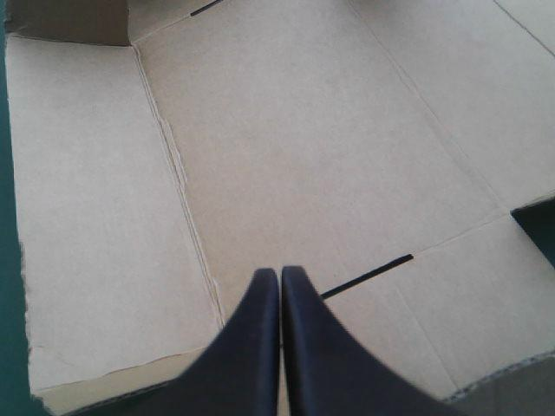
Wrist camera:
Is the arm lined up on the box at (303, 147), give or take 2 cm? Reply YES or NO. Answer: NO
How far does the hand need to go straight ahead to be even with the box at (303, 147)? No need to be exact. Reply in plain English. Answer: 22 cm in the pointing direction.
